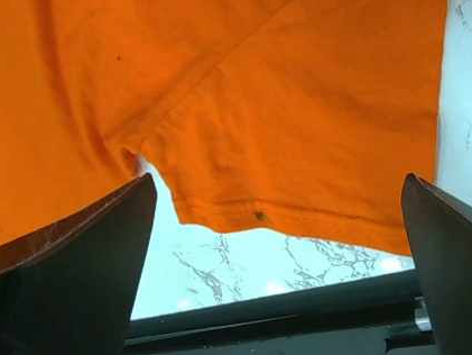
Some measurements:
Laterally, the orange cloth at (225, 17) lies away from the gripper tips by 0.027 metres left.
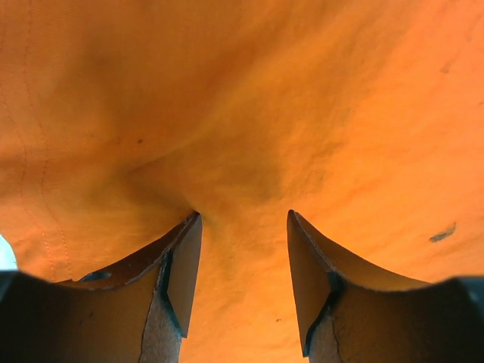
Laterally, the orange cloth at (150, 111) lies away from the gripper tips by 0.035 metres left.
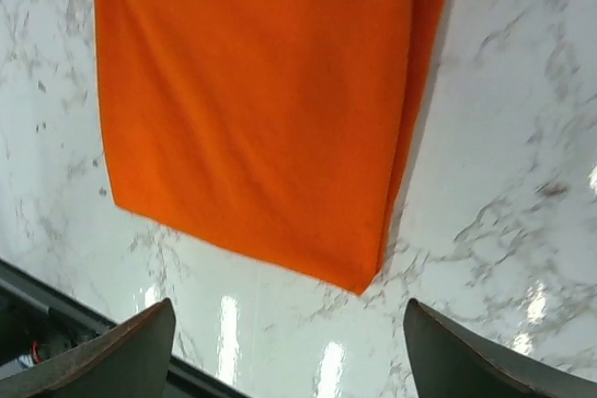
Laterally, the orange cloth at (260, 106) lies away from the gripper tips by 0.017 metres left.
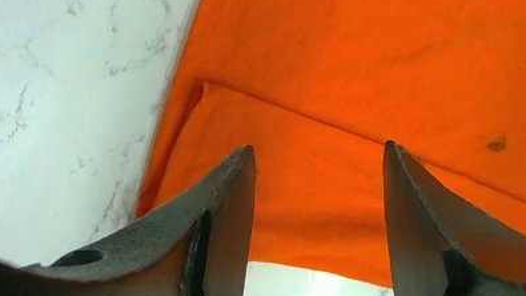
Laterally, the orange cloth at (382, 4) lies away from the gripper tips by 0.045 metres right.
